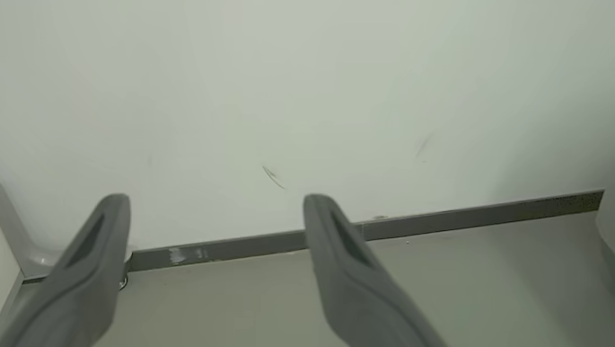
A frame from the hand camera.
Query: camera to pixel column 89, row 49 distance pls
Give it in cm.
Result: 66 cm
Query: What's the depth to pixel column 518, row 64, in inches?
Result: 31 in
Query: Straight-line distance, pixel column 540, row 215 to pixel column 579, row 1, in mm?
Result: 424 mm
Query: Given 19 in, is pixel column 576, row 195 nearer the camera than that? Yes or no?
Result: no
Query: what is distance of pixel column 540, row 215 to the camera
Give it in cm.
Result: 98 cm
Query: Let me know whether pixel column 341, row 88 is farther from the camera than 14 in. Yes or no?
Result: yes
